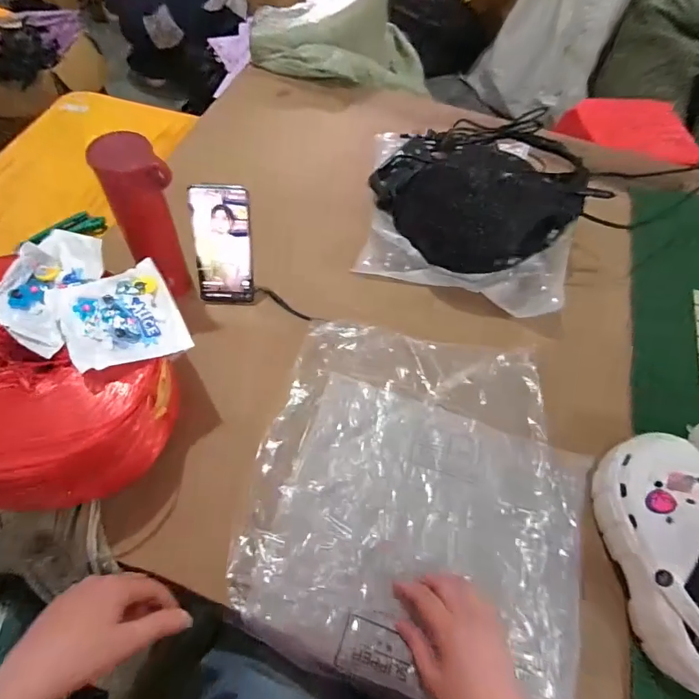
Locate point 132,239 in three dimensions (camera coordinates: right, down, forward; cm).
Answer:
(-26.7, -13.4, 53.0)

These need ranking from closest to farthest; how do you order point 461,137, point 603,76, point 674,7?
point 461,137
point 674,7
point 603,76

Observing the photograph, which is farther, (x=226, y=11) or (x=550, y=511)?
(x=226, y=11)

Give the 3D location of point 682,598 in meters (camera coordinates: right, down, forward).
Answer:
(0.298, 0.226, 0.420)

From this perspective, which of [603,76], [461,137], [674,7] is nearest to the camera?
[461,137]

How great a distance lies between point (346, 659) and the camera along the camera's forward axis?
0.44 metres

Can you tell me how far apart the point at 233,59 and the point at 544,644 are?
143.2 cm

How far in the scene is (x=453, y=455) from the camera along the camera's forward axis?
1.826 feet

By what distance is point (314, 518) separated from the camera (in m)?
0.49

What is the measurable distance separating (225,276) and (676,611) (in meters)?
0.61

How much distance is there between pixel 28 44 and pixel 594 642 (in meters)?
2.20

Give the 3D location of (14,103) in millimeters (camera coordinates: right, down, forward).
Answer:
(-1246, -909, 1593)

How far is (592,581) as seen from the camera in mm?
515

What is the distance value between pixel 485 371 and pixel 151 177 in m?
0.47

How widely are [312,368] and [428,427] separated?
6.64 inches

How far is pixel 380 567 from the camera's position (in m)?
0.48

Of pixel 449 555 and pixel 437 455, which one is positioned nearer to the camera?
pixel 449 555

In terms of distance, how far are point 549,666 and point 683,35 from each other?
228.8 centimetres

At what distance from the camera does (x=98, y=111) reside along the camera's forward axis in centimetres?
86.8

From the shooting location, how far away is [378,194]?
768 mm

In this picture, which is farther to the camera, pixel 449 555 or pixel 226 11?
pixel 226 11

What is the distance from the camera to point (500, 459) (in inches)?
21.99

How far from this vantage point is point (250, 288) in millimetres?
624
